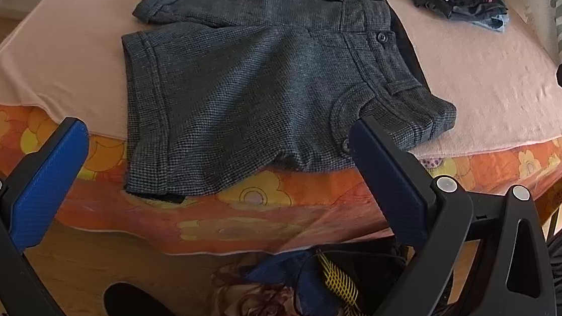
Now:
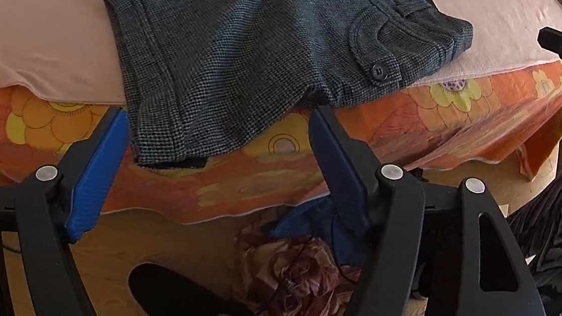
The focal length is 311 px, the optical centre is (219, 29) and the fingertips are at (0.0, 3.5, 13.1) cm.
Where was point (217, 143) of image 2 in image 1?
[196, 185]
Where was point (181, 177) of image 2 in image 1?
[164, 209]
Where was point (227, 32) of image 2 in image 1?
[222, 94]
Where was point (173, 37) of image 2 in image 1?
[176, 90]
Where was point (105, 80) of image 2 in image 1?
[112, 117]
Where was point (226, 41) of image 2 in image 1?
[219, 101]
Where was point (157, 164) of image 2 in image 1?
[142, 194]
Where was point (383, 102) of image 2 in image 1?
[350, 173]
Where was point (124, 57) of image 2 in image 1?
[132, 100]
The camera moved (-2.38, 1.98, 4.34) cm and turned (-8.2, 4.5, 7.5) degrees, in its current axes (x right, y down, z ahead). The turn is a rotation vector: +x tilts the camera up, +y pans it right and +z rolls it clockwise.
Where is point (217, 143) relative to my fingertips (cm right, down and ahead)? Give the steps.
In image 1: (196, 185)
Lens distortion: significant, but it mostly cancels in the depth
Corrected for the turn = (196, 185) rotated by (8.2, -4.5, -7.5) degrees = (190, 137)
Disparity in x = 190 - 217 = -27 px
Pixels from centre = 190 - 219 = -29 px
Depth = (focal length * move right - pixels from centre * move ahead) / disparity = (311 * (-2.38) - (-29) * 4.34) / (-27) = (-740.18 - (-125.86)) / (-27) = -614.32 / (-27) = 22.8 cm
Right of the camera ~ -0.2 cm
Down from the camera ~ 8.7 cm
From the fingertips = (right, down, depth) - fingertips = (-0.2, 8.7, 22.8) - (0.0, 3.5, 13.1) = (-0.2, 5.2, 9.7) cm
Would closing now pinch that exact spot? no
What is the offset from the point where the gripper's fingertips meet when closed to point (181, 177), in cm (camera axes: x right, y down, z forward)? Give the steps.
In image 1: (164, 209)
Lens distortion: too large to triangulate
Depth ~ 27.2 cm
Right of the camera ~ -3.6 cm
Down from the camera ~ 14.2 cm
From the fingertips = (right, down, depth) - fingertips = (-3.6, 14.2, 27.2) - (0.0, 3.5, 13.1) = (-3.6, 10.7, 14.1) cm
Would closing now pinch that exact spot? no
